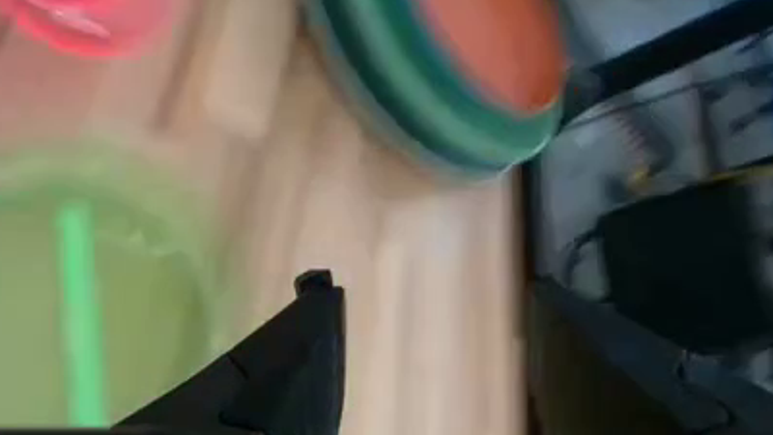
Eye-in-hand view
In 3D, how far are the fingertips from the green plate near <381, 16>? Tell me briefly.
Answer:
The gap from the gripper tips to the green plate near <381, 16> is around 31.1 cm.
